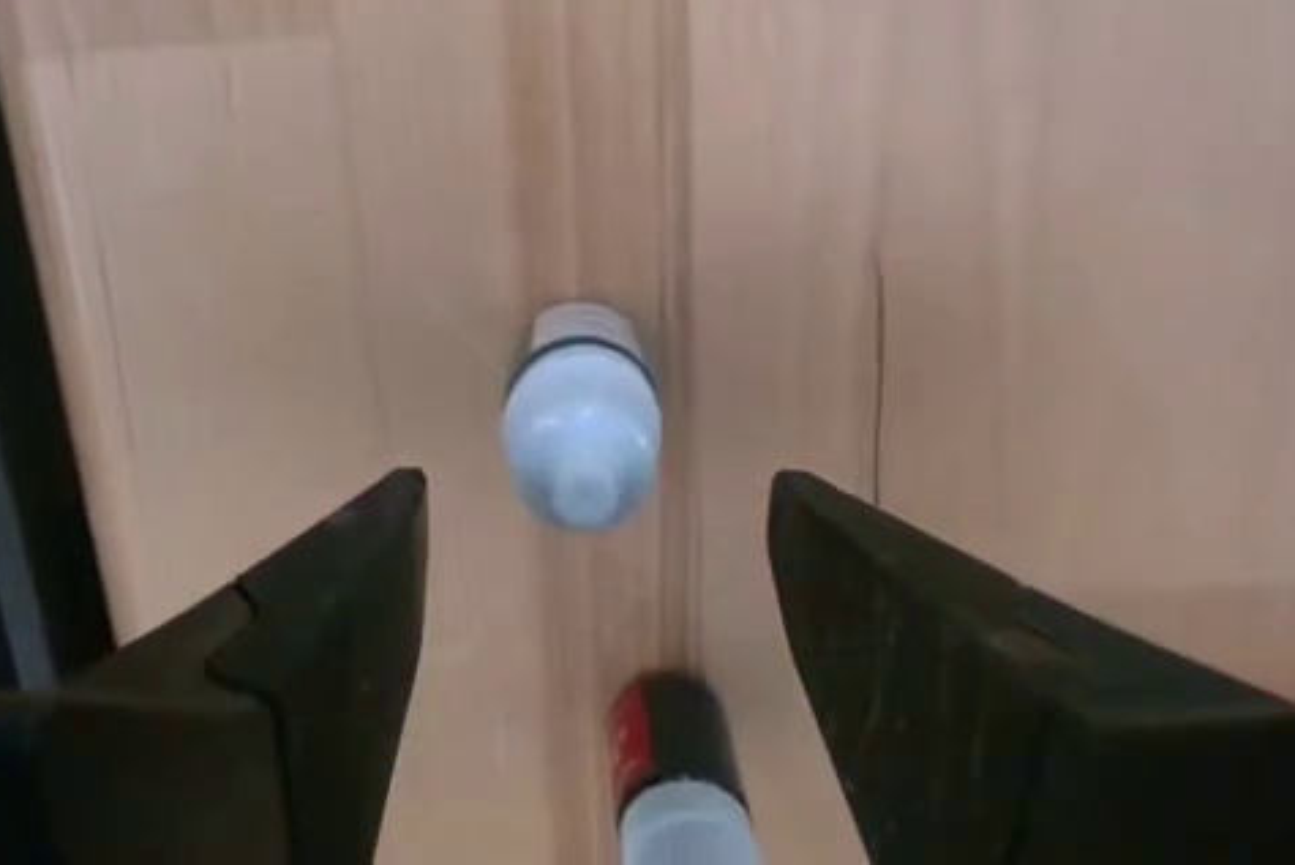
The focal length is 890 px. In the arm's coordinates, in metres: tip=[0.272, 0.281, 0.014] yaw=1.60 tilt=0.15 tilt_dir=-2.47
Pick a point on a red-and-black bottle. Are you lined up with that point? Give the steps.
Red-and-black bottle: at (674, 784)
Spot straight below the gripper: (617, 469)
Gap right in the picture ≈ 0.009 m
Gap up in the picture ≈ -0.037 m
Picture right, in the arm's axes = (cos(yaw), sin(yaw)) = (cos(1.60), sin(1.60)) = (-0.029, 1.000)
Picture up, in the arm's axes = (-sin(yaw), cos(yaw)) = (-1.000, -0.029)
Move = gap right * picture right + gap up * picture up = 0.009 * (-0.029, 1.000) + (-0.037) * (-1.000, -0.029) = (0.037, 0.010) m
Goal = tip + move = (0.272, 0.281) + (0.037, 0.010) = (0.309, 0.291) m
Distance to move = sqrt(0.037^2 + 0.010^2) = 0.038 m
Lined up (within 0.02 m)? 0.038 >= 0.02, so no
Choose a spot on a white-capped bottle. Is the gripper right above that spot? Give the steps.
White-capped bottle: at (584, 416)
Spot straight below the gripper: (617, 469)
Gap right in the picture ≈ -0.003 m
Gap up in the picture ≈ 0.020 m
Picture right, in the arm's axes = (cos(yaw), sin(yaw)) = (cos(1.60), sin(1.60)) = (-0.029, 1.000)
Picture up, in the arm's axes = (-sin(yaw), cos(yaw)) = (-1.000, -0.029)
Move = gap right * picture right + gap up * picture up = -0.003 * (-0.029, 1.000) + 0.020 * (-1.000, -0.029) = (-0.020, -0.004) m
Goal = tip + move = (0.272, 0.281) + (-0.020, -0.004) = (0.252, 0.277) m
Distance to move = sqrt((-0.020)^2 + (-0.004)^2) = 0.02040 m
Lined up (within 0.02 m)? 0.02040 >= 0.02, so no
